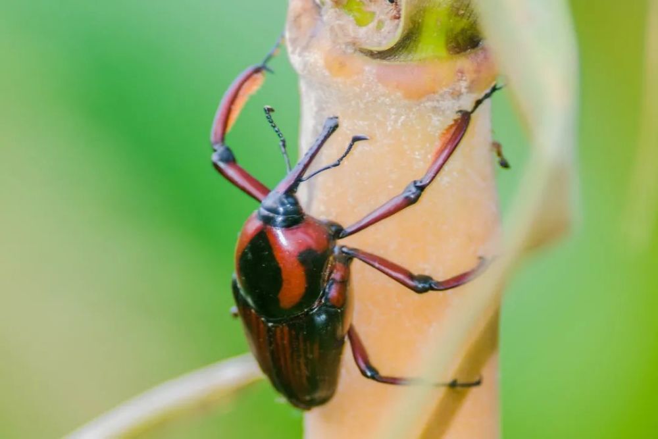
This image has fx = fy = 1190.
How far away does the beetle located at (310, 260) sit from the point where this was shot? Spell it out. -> sixteen centimetres
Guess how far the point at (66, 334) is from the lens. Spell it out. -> eighteen centimetres
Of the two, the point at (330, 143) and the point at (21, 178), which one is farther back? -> the point at (21, 178)
